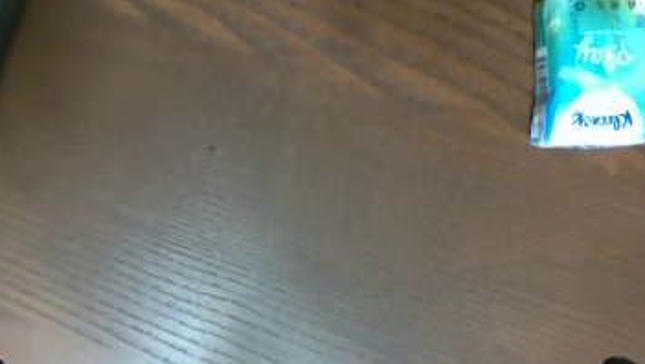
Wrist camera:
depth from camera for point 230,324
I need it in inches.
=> 13.1
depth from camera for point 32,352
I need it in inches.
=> 13.1
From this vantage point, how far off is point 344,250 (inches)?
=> 13.0
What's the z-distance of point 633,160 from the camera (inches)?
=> 12.8
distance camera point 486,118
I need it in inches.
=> 12.7
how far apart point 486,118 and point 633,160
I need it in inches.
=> 3.2
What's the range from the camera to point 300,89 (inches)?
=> 12.6
